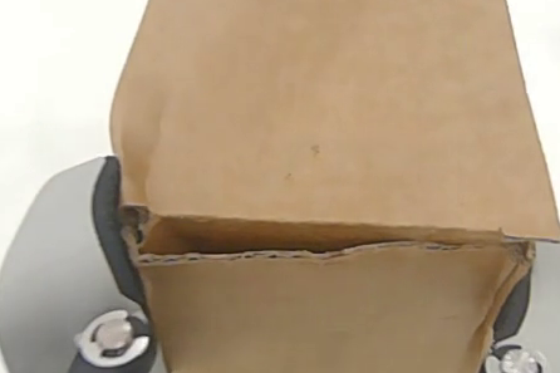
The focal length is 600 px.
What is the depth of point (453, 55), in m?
0.123
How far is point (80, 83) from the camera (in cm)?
23.9
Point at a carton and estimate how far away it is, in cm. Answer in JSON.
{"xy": [339, 197], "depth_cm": 10.3}
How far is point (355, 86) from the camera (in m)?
0.118
